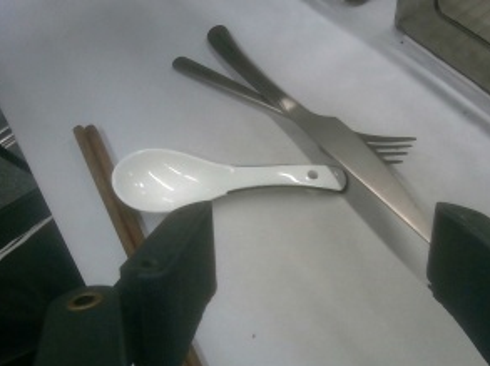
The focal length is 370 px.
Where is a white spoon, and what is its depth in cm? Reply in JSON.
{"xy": [164, 179], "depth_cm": 21.5}
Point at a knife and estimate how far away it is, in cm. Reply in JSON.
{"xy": [335, 137], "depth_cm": 21.1}
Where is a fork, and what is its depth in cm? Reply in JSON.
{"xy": [388, 146], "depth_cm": 22.3}
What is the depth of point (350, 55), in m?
0.259
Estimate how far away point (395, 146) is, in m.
0.222
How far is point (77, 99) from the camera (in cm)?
27.2
